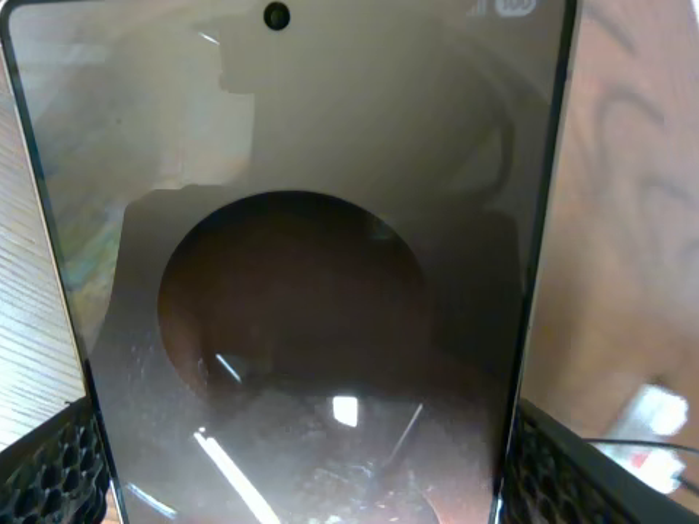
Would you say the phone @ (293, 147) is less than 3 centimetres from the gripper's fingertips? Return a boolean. False
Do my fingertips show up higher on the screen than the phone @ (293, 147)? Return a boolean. False
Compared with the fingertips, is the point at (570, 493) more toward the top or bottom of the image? Bottom
